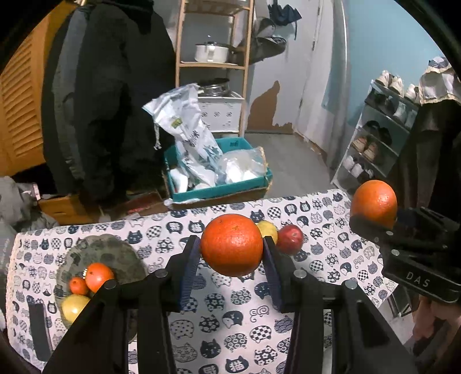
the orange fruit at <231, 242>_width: 4 centimeters.
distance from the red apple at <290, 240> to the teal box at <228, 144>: 54 centimeters.
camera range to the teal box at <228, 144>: 77 centimeters.
